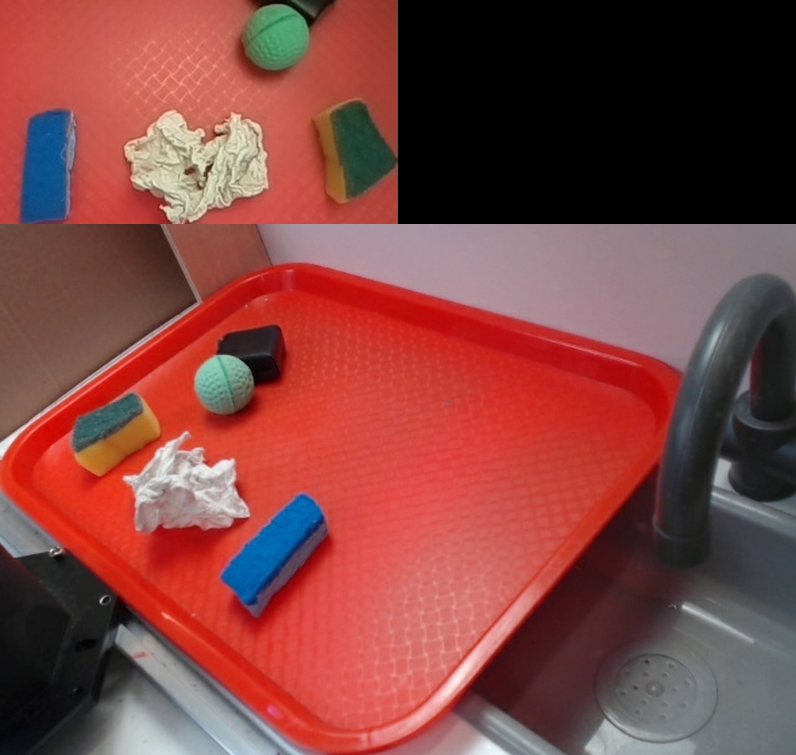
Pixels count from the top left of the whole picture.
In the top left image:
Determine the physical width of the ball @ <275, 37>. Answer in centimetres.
Around 4.1 cm across.
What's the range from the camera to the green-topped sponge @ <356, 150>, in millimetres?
That's 270 mm.
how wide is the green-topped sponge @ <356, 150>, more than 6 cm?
no
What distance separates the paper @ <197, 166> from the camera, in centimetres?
Roughly 27.5 cm.
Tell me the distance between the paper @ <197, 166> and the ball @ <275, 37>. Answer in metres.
It's about 0.093 m.
